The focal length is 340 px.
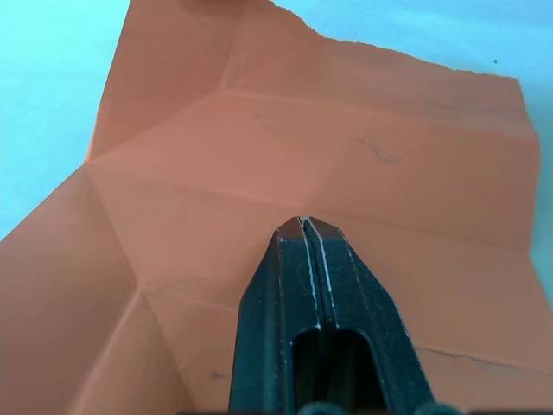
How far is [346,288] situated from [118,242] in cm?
7.4

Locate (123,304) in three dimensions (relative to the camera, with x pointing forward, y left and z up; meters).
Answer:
(0.089, 0.040, -0.026)

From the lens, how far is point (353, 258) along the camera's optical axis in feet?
0.226

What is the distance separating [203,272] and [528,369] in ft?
0.281

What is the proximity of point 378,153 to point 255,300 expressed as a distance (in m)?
0.078

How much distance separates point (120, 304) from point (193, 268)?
2.2 centimetres

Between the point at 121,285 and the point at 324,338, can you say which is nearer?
the point at 324,338

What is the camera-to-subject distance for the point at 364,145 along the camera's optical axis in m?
0.124

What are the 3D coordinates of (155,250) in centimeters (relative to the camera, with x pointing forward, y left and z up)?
(10.3, 3.7, -1.3)

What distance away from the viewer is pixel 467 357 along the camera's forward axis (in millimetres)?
83

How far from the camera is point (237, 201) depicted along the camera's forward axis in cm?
11.4

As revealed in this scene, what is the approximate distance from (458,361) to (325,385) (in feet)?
0.138

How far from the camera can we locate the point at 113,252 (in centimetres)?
10.1

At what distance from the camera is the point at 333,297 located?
0.204 ft

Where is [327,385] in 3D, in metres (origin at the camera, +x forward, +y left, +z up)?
(0.061, -0.009, -0.032)

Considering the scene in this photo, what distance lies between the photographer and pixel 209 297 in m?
0.094

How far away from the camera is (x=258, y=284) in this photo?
0.069 meters

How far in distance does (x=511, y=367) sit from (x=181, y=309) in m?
0.084

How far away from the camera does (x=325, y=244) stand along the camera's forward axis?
0.072 metres
